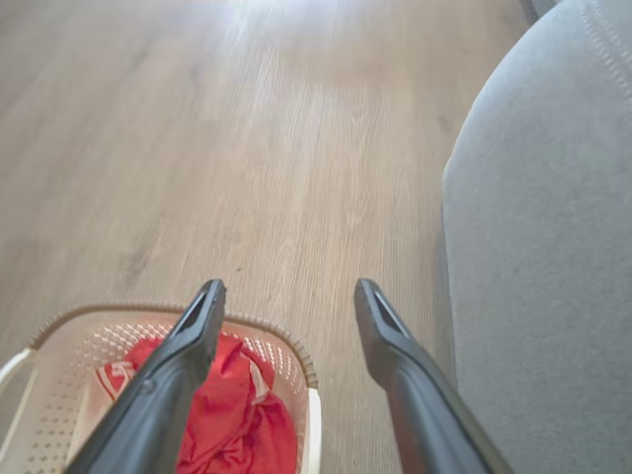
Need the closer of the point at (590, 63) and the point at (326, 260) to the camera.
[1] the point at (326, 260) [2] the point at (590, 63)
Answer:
2
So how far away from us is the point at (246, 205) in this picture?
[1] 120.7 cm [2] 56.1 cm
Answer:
2
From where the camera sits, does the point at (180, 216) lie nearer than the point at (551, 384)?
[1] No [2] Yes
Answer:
1
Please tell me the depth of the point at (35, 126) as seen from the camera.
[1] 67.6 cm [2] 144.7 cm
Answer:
1
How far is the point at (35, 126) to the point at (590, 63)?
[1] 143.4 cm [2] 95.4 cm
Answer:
2
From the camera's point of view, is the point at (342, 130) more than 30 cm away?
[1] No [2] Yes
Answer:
2
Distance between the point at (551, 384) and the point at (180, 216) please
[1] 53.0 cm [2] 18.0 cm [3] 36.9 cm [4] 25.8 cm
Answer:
1
